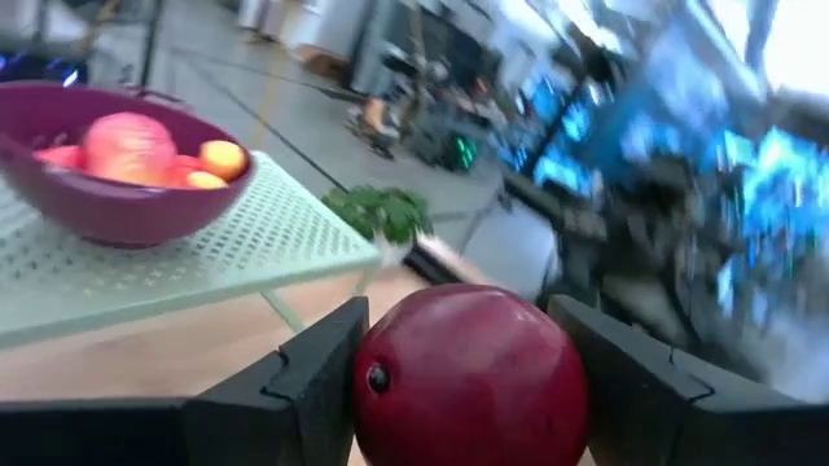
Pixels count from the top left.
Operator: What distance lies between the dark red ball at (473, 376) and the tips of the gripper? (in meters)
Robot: 0.038 meters.
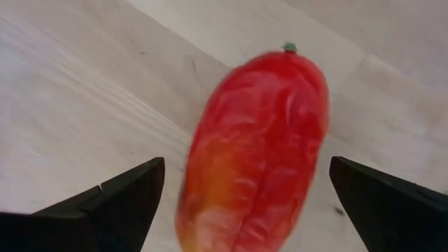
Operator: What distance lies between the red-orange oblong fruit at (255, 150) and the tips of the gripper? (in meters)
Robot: 0.029 meters.
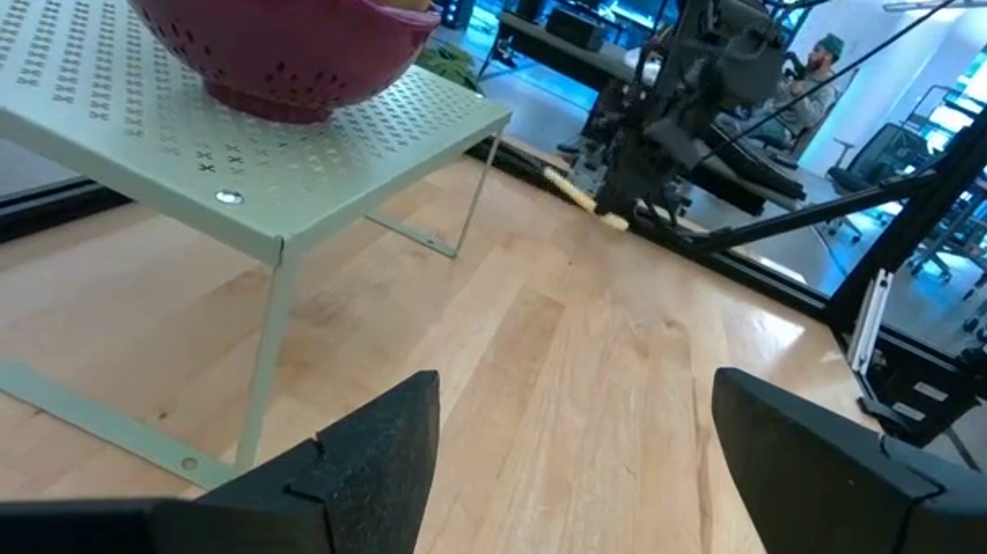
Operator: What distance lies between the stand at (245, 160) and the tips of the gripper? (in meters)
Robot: 0.184 meters.
